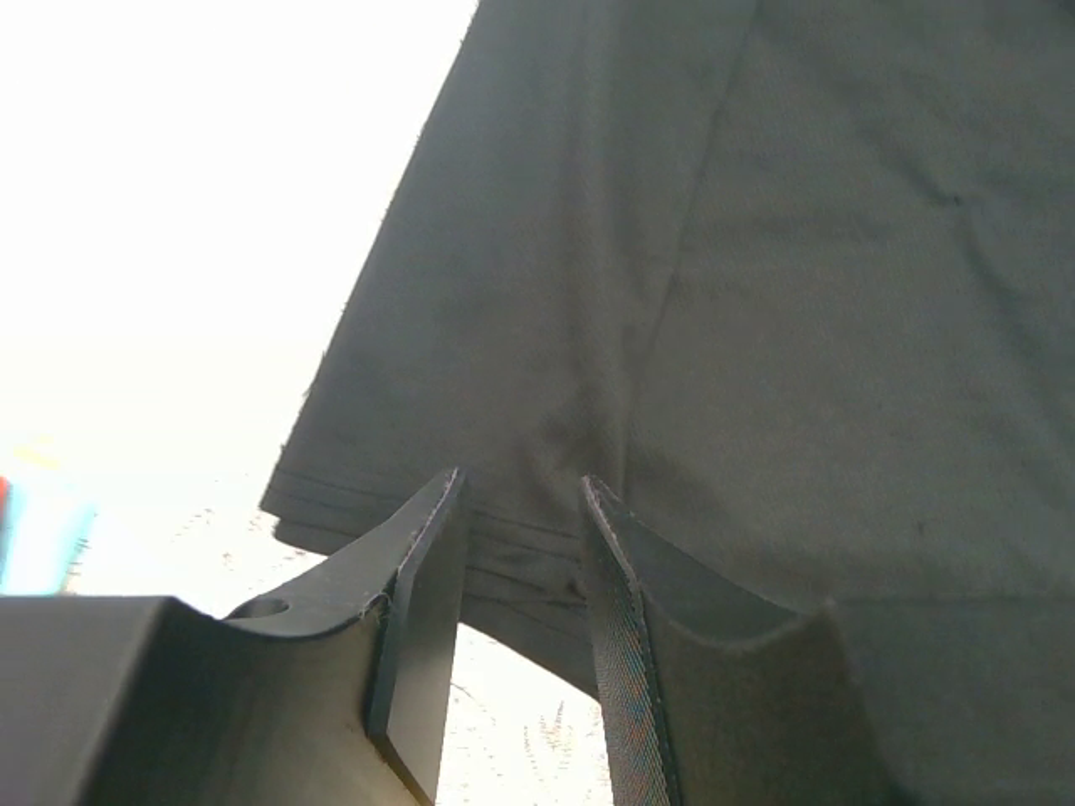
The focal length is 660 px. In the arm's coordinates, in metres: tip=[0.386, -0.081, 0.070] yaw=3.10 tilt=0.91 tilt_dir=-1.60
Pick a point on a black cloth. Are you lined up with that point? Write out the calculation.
Black cloth: pixel (729, 259)
Going straight down, the gripper lands at: (523, 472)
Gap right in the image ≈ 0.064 m
Gap up in the image ≈ 0.068 m
Image right, in the arm's axes = (cos(yaw), sin(yaw)) = (cos(3.10), sin(3.10)) = (-0.999, 0.042)
Image up, in the arm's axes = (-sin(yaw), cos(yaw)) = (-0.042, -0.999)
Move = gap right · image right + gap up · image up = 0.064 · (-0.999, 0.042) + 0.068 · (-0.042, -0.999) = (-0.067, -0.065) m
Target = tip + move = (0.386, -0.081) + (-0.067, -0.065) = (0.319, -0.146) m
Distance to move = √((-0.067)² + (-0.065)²) = 0.093 m
Lined up (within 0.02 m)? 0.093 ≥ 0.02, so no
